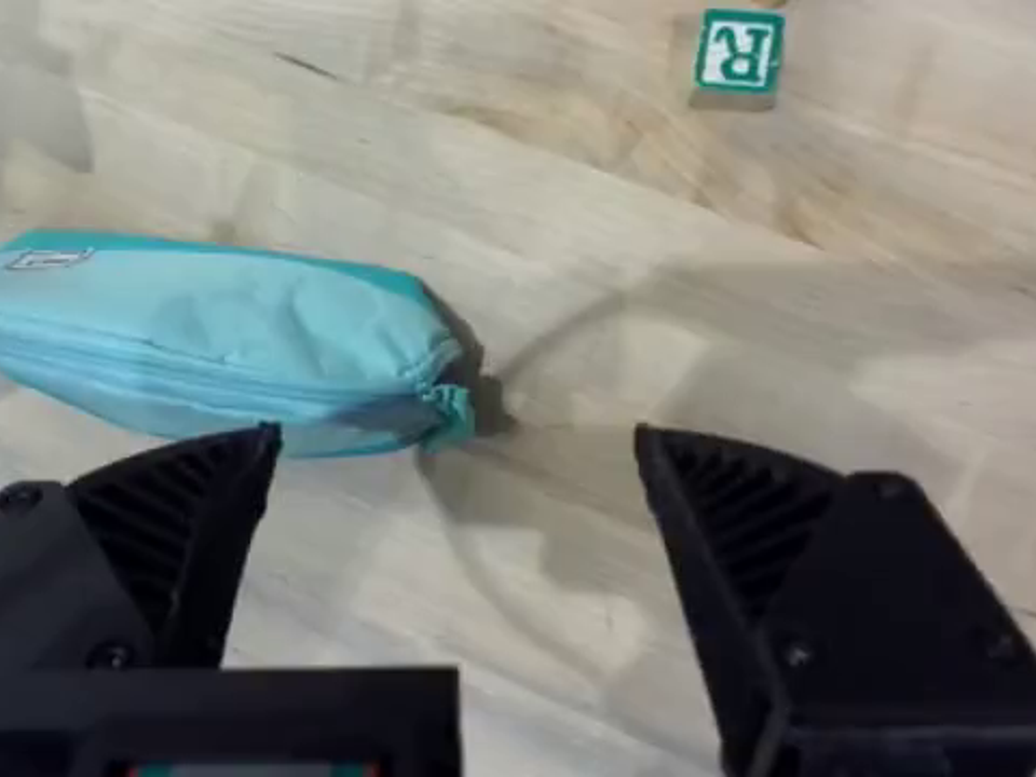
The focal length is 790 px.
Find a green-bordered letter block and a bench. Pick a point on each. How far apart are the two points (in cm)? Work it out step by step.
Green-bordered letter block: pixel (741, 50), depth: about 29.4 cm
Bench: pixel (959, 324), depth: about 31.4 cm
Gap in the image plane: about 13.8 cm
Depth gap = 31.4 - 29.4 = 2.0 cm
Total distance = sqrt(gap in the image plane^2 + depth gap^2) = sqrt(13.8^2 + 2.0^2) = 13.9 cm
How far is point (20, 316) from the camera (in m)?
0.291
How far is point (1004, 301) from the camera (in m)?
0.310
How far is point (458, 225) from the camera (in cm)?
35.2
